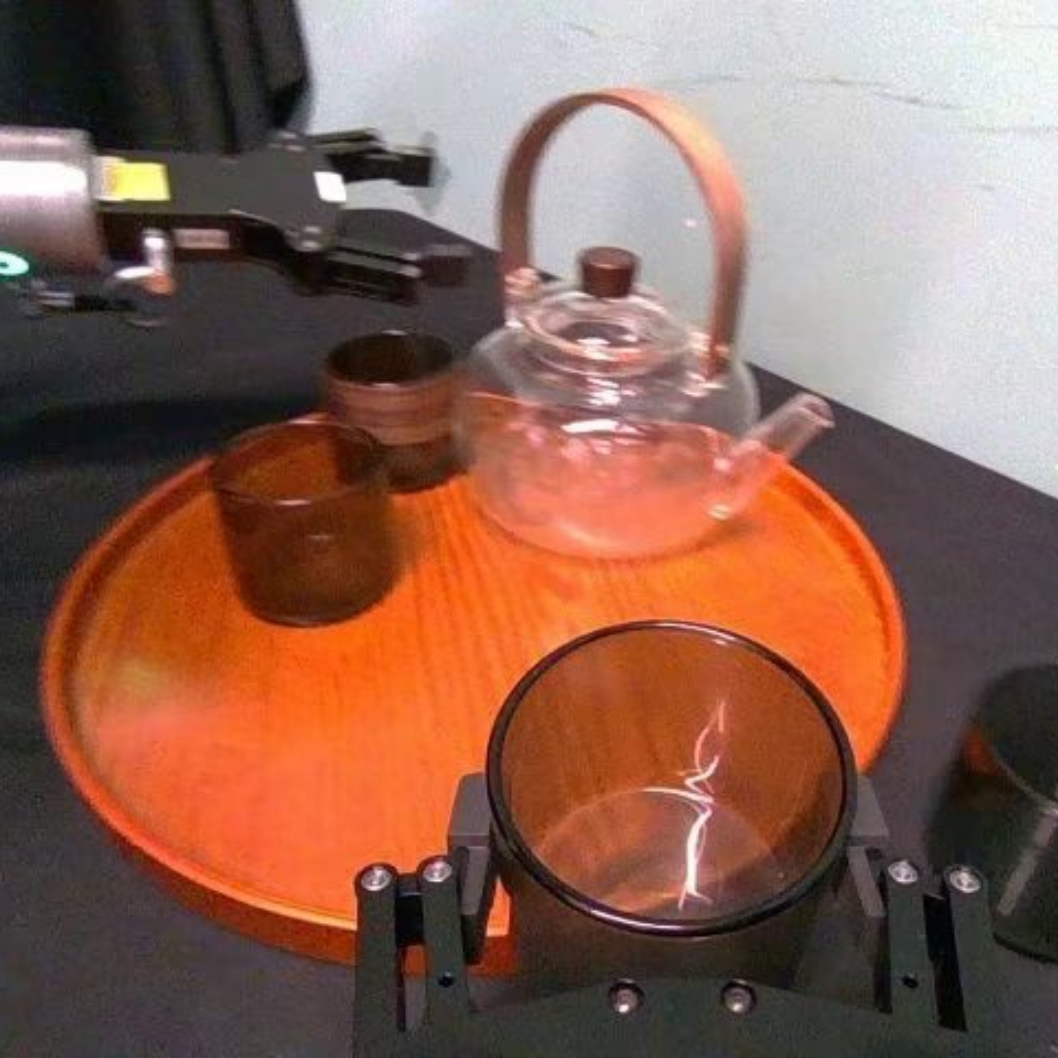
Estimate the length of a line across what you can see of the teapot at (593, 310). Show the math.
Real size ≈ 19.0 cm
Edge pixels: (522, 134), (689, 545)
Apparent size = sqrt((689 - 522)^2 + (545 - 134)^2) = 444 px
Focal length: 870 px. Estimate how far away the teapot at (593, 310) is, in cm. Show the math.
Depth = focal length * real size / apparent size = 870 * 19.0 / 444 = 37.2 cm
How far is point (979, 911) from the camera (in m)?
0.148
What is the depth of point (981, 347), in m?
0.485
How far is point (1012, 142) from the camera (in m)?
0.435
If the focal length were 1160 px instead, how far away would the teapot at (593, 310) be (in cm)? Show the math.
Depth = focal length * real size / apparent size = 1160 * 19.0 / 444 = 49.6 cm
